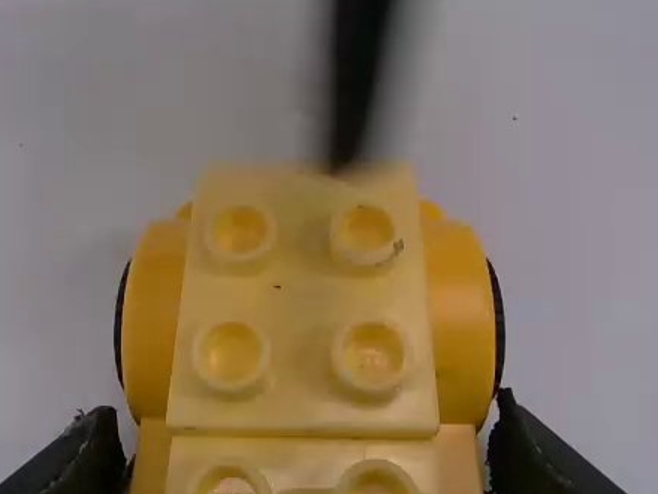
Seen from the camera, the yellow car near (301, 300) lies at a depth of 7.4 centimeters.
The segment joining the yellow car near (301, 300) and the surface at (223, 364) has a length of 1.2 centimeters.
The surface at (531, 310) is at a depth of 12.1 centimeters.
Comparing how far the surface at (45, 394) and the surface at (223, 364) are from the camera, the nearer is the surface at (223, 364).
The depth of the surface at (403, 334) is 7.1 centimeters.
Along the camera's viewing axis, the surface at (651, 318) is 12.1 centimeters out.
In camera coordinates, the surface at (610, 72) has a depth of 15.5 centimeters.
